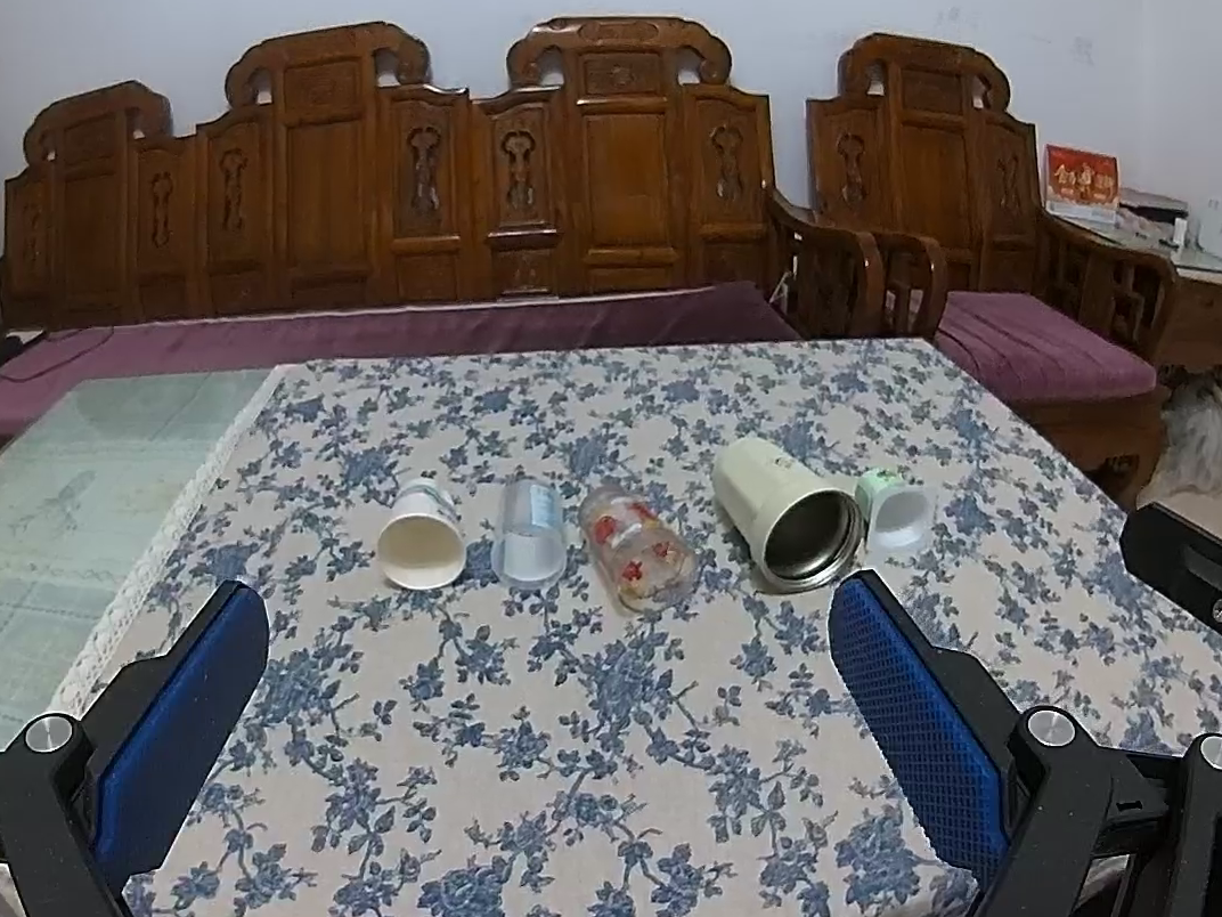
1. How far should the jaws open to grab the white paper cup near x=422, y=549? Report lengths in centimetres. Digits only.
6.7
